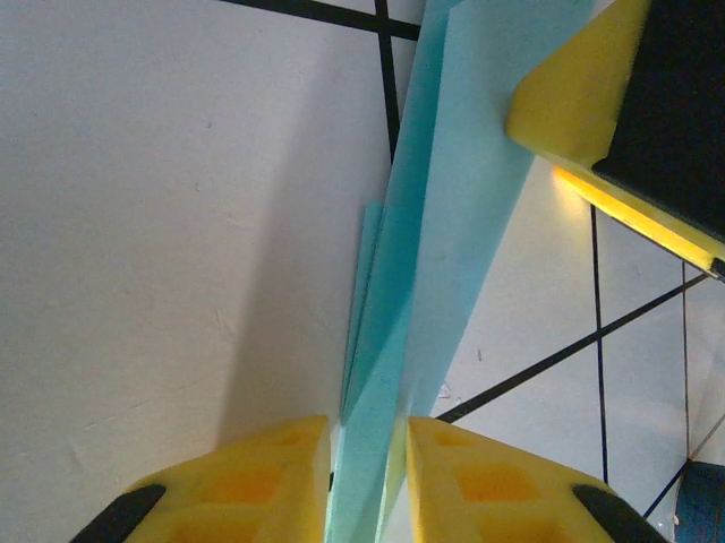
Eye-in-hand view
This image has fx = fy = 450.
Input: Estimate the camera's range to the spot at (443, 192).
A: 240 mm
B: 502 mm
C: 55 mm
D: 115 mm
Output: D: 115 mm
Input: What distance separates the spot at (104, 184) from the spot at (44, 494)?
A: 48 mm
B: 12 mm
C: 24 mm
Output: A: 48 mm
Input: Tell me the distance between the camera and the spot at (351, 338).
A: 152 mm
B: 101 mm
Output: B: 101 mm
Input: How much distance separates the camera from the spot at (646, 386)?
A: 209 mm
B: 100 mm
C: 437 mm
D: 913 mm
Output: A: 209 mm
Input: Is the spot at (104, 184) nearer the camera than the spot at (565, 454) is?
A: No
B: Yes
Output: B: Yes
Input: Are the camera and the spot at (44, 494) less than 28 mm apart?
A: Yes
B: No
Output: B: No
Input: What's the camera depth reading for the spot at (131, 37)?
A: 72 mm
B: 299 mm
C: 35 mm
D: 146 mm
Output: A: 72 mm
